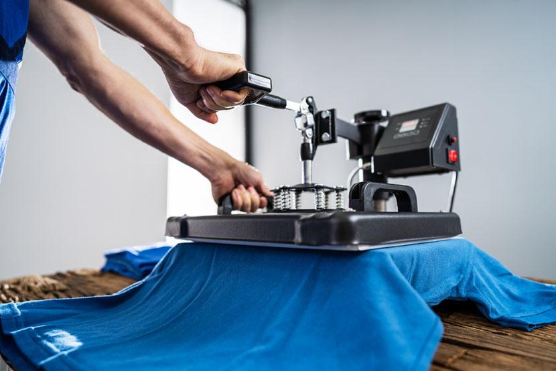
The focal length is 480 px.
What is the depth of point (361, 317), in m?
0.553
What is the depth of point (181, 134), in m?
1.097
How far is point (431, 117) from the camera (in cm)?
108.6
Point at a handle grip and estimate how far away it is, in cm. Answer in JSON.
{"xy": [373, 188], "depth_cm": 74.0}
